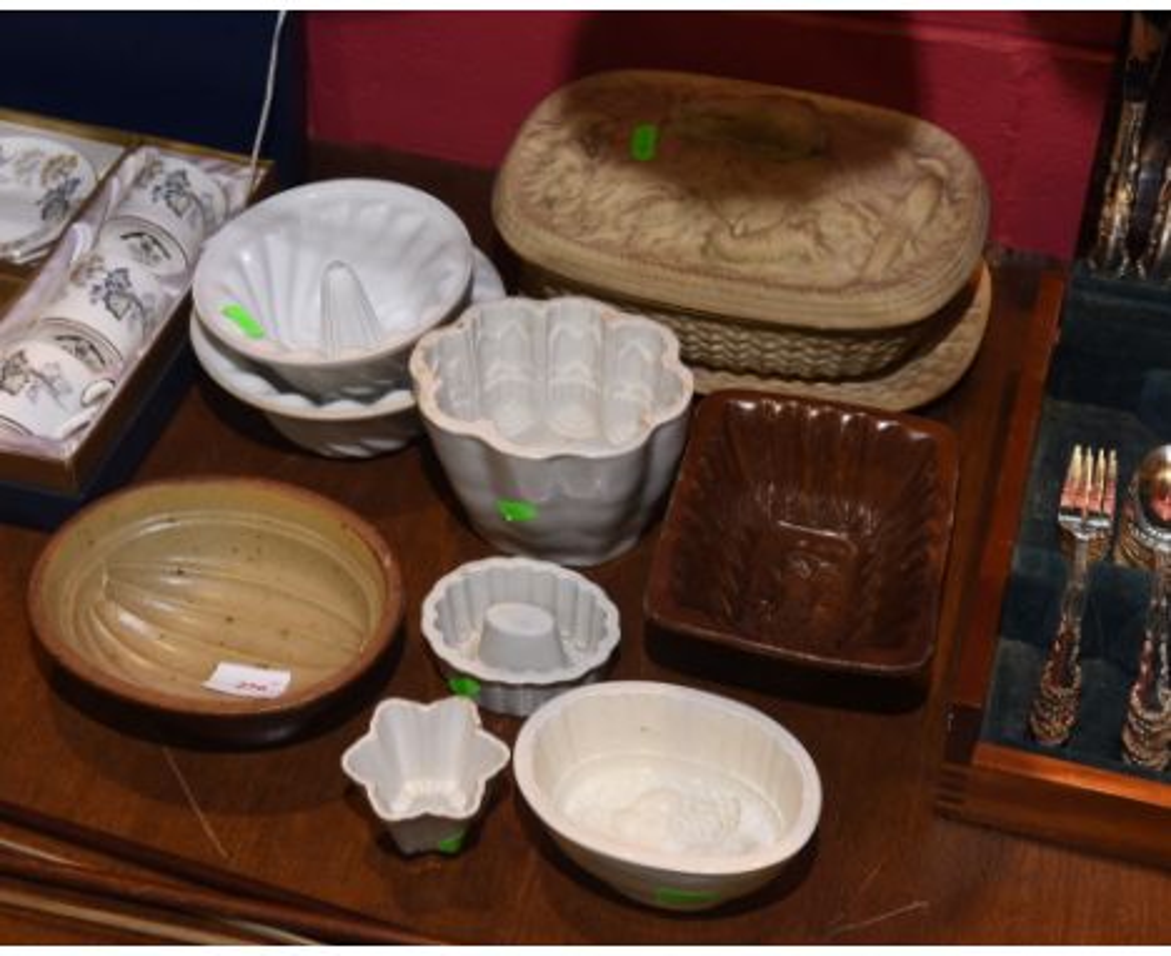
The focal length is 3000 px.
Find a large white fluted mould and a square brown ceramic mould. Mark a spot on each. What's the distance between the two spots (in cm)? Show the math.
Large white fluted mould: at (669, 789), depth ≈ 139.1 cm
Square brown ceramic mould: at (809, 534), depth ≈ 150.2 cm
Gap across the image ≈ 13.7 cm
Depth gap = 150.2 - 139.1 = 11.1 cm
Distance = sqrt(gap across the image^2 + depth gap^2) = sqrt(13.7^2 + 11.1^2) = 17.6 cm
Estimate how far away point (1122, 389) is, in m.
1.542
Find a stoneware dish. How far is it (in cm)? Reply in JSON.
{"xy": [218, 604], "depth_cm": 148.8}
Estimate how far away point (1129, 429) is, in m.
1.540
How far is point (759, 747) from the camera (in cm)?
137.5
